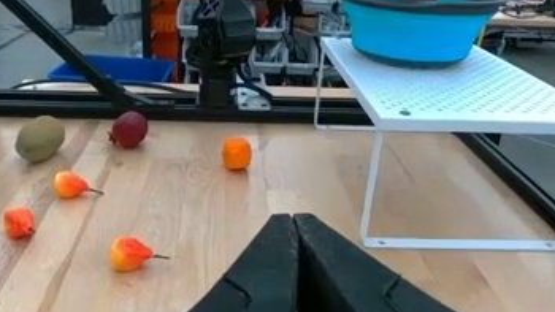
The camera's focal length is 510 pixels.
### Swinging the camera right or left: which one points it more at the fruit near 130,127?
Left

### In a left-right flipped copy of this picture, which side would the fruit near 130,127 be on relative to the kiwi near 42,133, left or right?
Left

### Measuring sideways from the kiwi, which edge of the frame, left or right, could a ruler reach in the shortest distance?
Left

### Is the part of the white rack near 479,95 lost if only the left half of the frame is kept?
Yes

